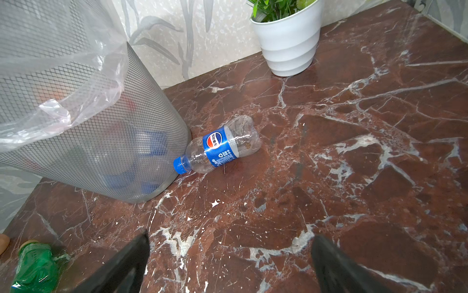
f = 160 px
(1) Spin the picture a full turn in its own plane. Which side of the green bottle at pixel x=36, y=278 is the blue-labelled bottle at pixel x=234, y=141 on then, left or right?
Solution: Right.
(2) Scanning the photo from top to bottom, which of the green bottle at pixel x=36, y=278 or the blue-labelled bottle at pixel x=234, y=141 would you reach last?
Solution: The green bottle.
(3) Does moving the green bottle at pixel x=36, y=278 rightward, as the camera sees it, eat into the gap between it and the blue-labelled bottle at pixel x=234, y=141?
Solution: Yes.
(4) Treating the image as a 2D array with row 0 at the bottom, is the green bottle at pixel x=36, y=278 in a lower-numbered row than the blue-labelled bottle at pixel x=234, y=141?
Solution: Yes.
